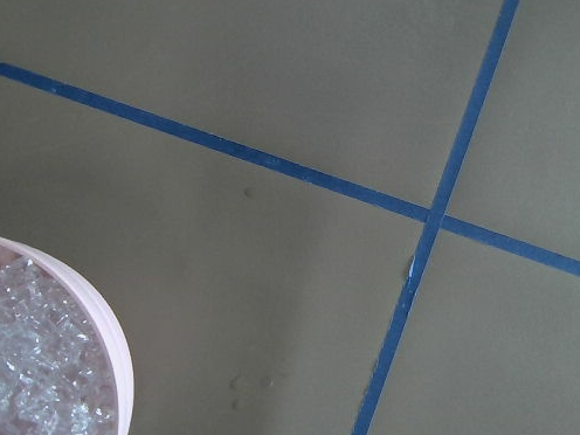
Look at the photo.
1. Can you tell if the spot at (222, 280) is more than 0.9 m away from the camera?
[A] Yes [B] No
[B] No
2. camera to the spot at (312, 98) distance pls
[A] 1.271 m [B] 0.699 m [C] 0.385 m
[C] 0.385 m
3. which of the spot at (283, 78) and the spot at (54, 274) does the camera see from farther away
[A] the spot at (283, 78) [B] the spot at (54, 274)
[A] the spot at (283, 78)
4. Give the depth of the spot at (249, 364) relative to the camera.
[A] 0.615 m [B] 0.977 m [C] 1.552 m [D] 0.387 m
[D] 0.387 m
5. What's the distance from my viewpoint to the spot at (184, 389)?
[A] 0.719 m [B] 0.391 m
[B] 0.391 m
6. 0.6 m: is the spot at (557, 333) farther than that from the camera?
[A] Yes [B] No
[B] No
